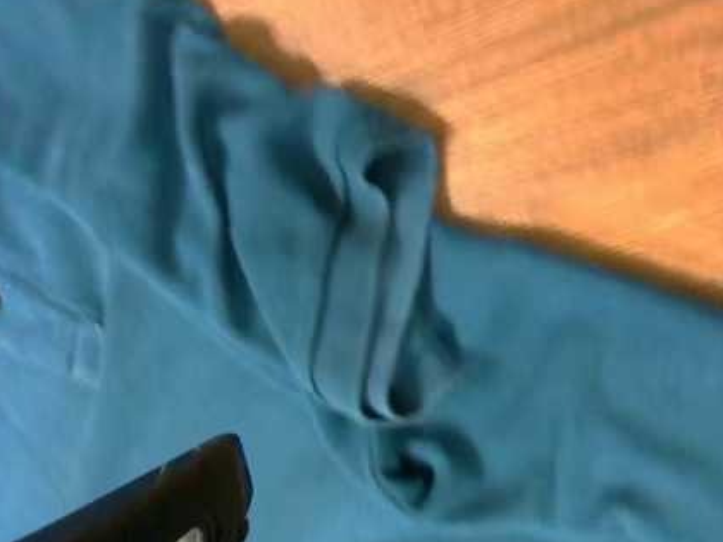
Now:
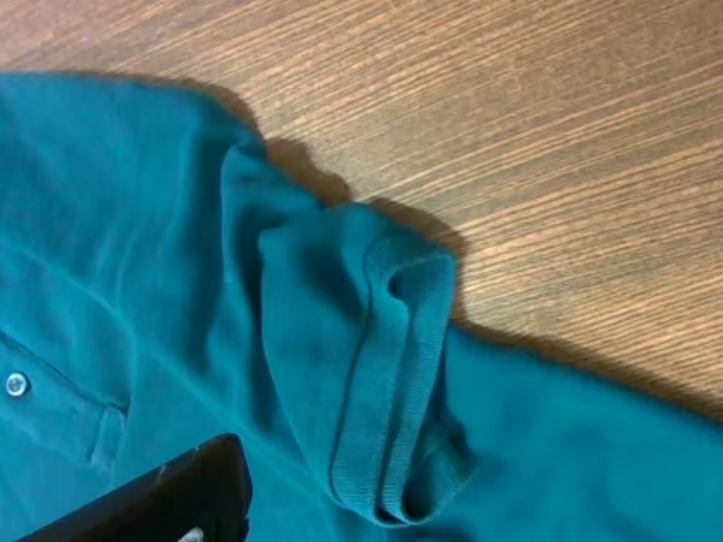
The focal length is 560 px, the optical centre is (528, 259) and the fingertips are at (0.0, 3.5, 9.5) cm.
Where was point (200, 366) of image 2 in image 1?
[168, 267]
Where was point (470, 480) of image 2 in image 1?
[460, 378]
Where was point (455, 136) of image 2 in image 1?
[432, 6]
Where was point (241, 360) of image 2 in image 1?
[212, 259]
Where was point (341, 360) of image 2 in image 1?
[317, 255]
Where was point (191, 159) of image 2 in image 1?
[139, 39]
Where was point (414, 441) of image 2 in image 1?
[398, 338]
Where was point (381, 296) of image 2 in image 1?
[357, 185]
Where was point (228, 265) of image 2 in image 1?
[189, 157]
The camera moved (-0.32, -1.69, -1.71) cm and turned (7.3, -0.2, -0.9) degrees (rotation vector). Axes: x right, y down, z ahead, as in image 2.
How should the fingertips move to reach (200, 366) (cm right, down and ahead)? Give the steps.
Same point in image 1: (168, 267)
Lens distortion: small
Corrected for the turn = (168, 267) rotated by (-7.3, 0.2, 0.9) degrees = (167, 333)
Disparity in x = 167 - 200 = -33 px
Pixels from centre = 167 - 528 = -361 px
Depth = (focal length * move right - pixels from centre * move ahead) / disparity = (560 * (-0.32) - (-361) * (-1.71)) / (-33) = (-179.2 - 617.31) / (-33) = -796.51 / (-33) = 24.1 cm
Right of the camera: about -14.3 cm
Down from the camera: about 4.6 cm
From the fingertips = (right, down, depth) - fingertips = (-14.3, 4.6, 24.1) - (0.0, 3.5, 9.5) = (-14.3, 1.1, 14.6) cm
Would the fingertips close on that exact spot? no
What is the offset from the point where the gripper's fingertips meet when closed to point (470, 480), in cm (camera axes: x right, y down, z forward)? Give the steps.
Same point in image 1: (460, 378)
Lens distortion: small
Corrected for the turn = (460, 378) rotated by (-7.3, 0.2, 0.9) degrees = (457, 454)
Disparity in y = 454 - 480 = -26 px
Pixels from centre = 454 - 259 = 195 px
Depth = (focal length * move down - pixels from centre * move ahead) / disparity = (560 * (-1.69) - 195 * (-1.71)) / (-26) = (-946.4 - (-333.45)) / (-26) = -612.95 / (-26) = 23.6 cm
Right of the camera = (x - centre x) * depth / focal length = (470 - 528) * 23.6 / 560 = -2.4 cm
Down from the camera = (y - centre y) * depth / focal length = (480 - 259) * 23.6 / 560 = 9.3 cm
From the fingertips = (right, down, depth) - fingertips = (-2.4, 9.3, 23.6) - (0.0, 3.5, 9.5) = (-2.4, 5.8, 14.1) cm
Would the fingertips close on that exact spot? no
